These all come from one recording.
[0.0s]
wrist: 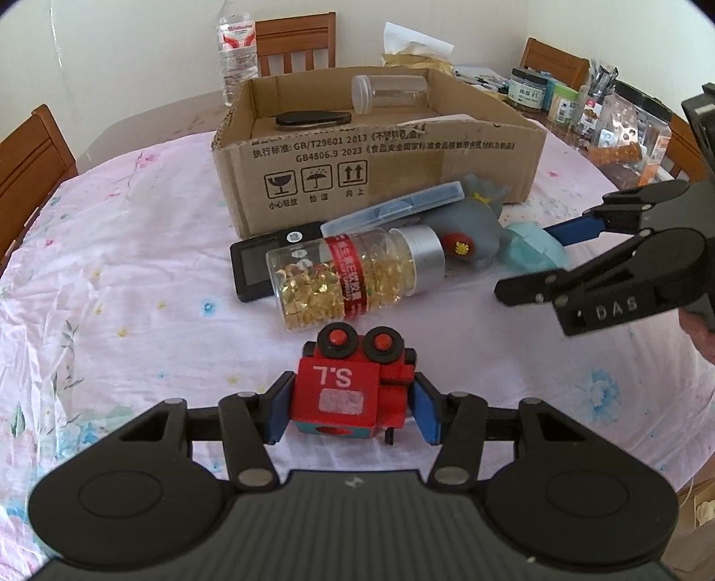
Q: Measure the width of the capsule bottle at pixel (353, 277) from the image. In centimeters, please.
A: A gripper closing on the capsule bottle at pixel (353, 277) needs an opening of about 4.1 centimetres.
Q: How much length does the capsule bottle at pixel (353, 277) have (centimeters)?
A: Lengthwise, the capsule bottle at pixel (353, 277) comes in at around 9.0 centimetres.
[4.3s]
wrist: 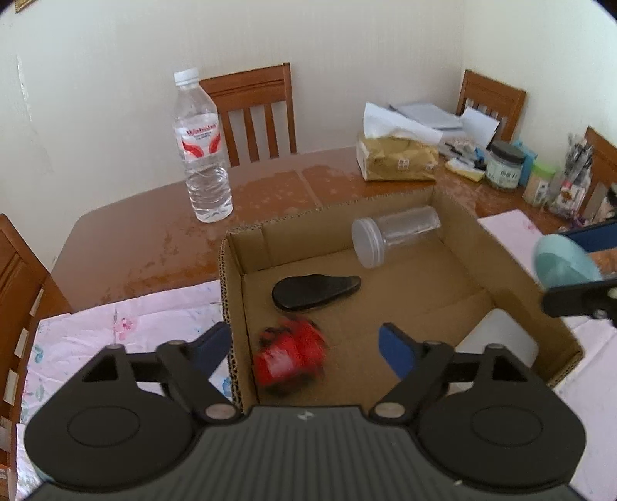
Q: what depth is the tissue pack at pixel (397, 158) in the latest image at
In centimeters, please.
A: From the lens, the tissue pack at pixel (397, 158) in the latest image is about 42.6 centimetres away.
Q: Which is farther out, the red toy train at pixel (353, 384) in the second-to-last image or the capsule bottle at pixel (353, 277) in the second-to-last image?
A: Of the pair the red toy train at pixel (353, 384) in the second-to-last image and the capsule bottle at pixel (353, 277) in the second-to-last image, the one farther out is the capsule bottle.
